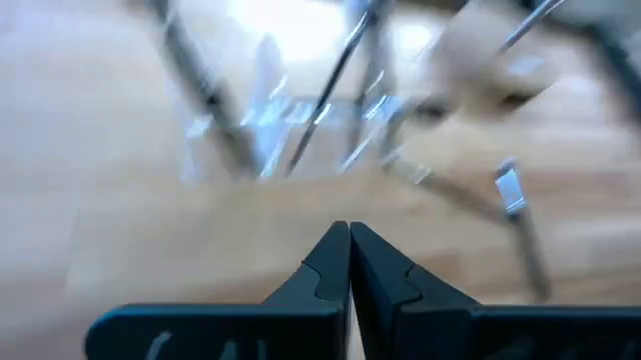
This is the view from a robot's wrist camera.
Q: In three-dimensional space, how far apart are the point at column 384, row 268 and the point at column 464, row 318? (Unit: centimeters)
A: About 3.4 centimeters
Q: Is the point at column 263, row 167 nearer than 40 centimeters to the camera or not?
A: Yes
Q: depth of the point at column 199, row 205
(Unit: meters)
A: About 0.233 meters
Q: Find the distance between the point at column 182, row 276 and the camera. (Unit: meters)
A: About 0.211 meters
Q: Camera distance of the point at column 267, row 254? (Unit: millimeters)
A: About 233 millimeters
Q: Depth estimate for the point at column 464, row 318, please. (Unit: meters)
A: About 0.039 meters
